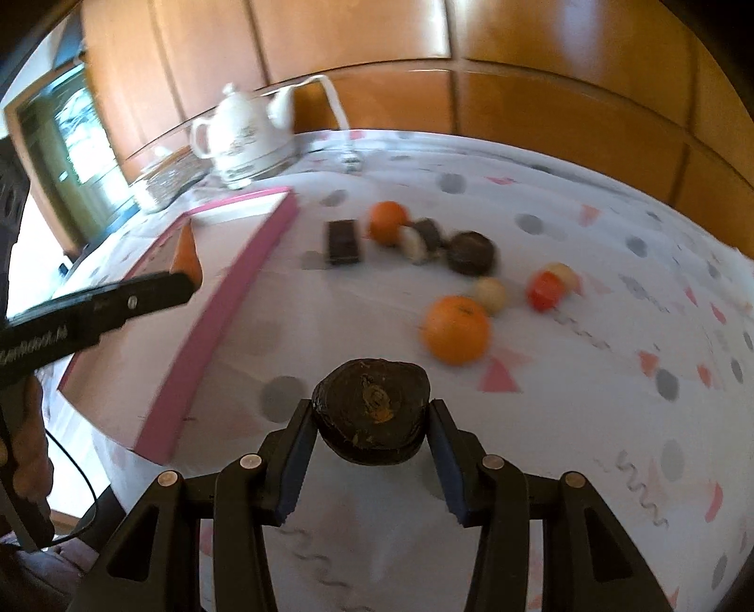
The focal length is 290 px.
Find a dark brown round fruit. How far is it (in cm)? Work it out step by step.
Location: (370, 404)
Edge pixels: (312, 404), (425, 418)
Size in the image = √((425 − 312)² + (418 − 404)²) = 114 px
Physical size ≈ 4.4 cm
Distance = focal length × physical size / size in the image = 290 × 4.4 / 114 = 11.2 cm
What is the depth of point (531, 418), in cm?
14.0
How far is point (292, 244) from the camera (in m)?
0.26
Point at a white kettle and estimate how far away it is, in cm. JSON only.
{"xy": [249, 132], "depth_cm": 35.1}
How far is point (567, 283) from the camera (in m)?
0.18
